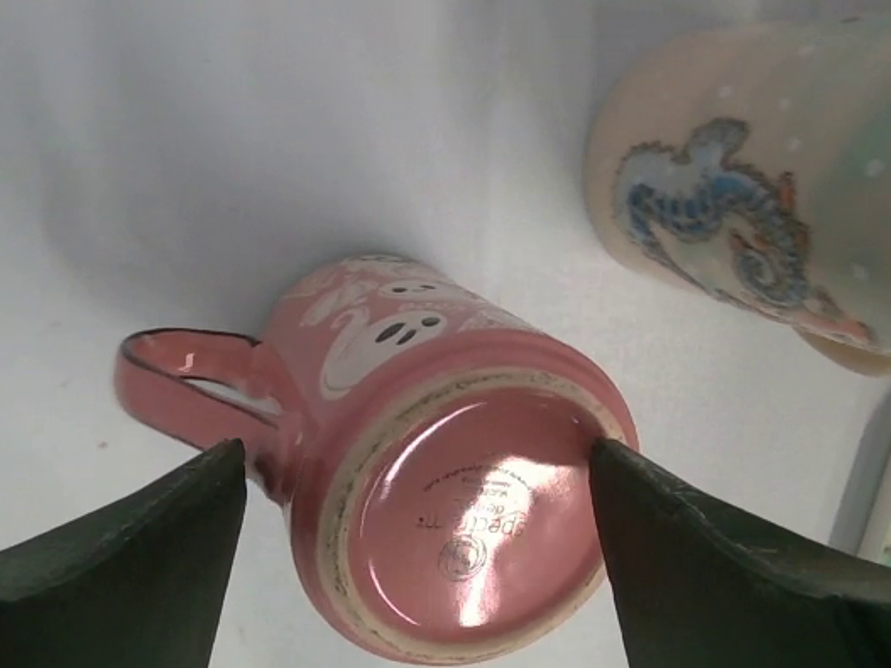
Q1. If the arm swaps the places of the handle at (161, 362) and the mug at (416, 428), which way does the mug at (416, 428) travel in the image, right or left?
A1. left

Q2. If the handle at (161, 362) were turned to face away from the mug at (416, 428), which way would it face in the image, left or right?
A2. left

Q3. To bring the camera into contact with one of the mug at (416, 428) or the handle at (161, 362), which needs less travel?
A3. the mug

